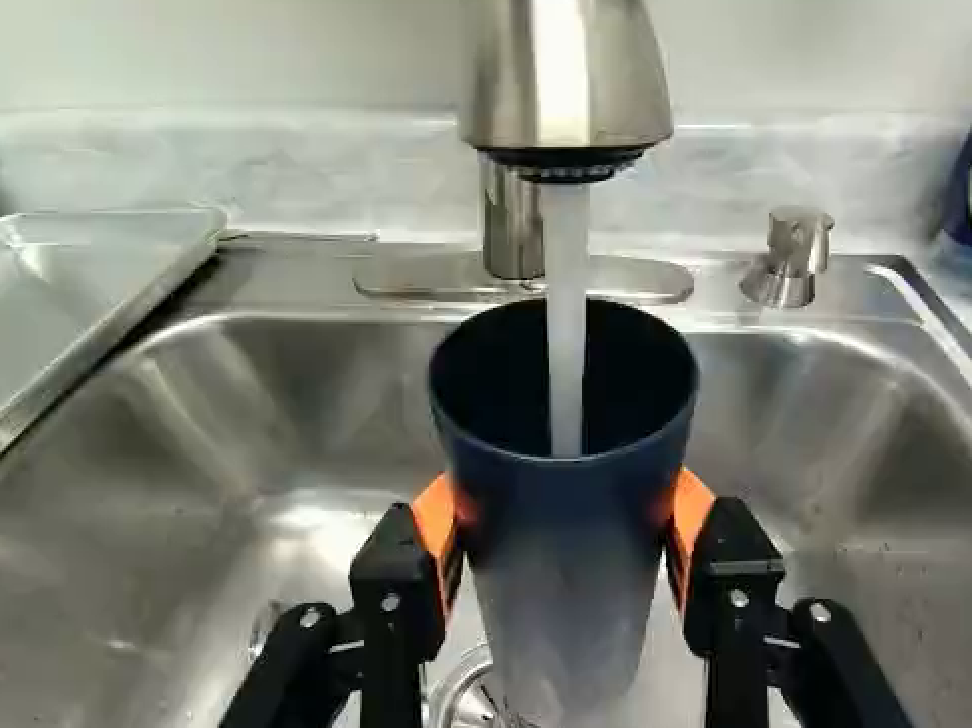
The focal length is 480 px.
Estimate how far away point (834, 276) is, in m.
0.379
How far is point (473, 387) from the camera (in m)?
0.147
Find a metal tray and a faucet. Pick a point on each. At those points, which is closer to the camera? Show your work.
Metal tray: at (7, 314), depth ≈ 36.2 cm
Faucet: at (566, 103), depth ≈ 10.1 cm
Compare the depths: 10.1 < 36.2
Closer to the camera: faucet
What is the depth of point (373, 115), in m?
0.382
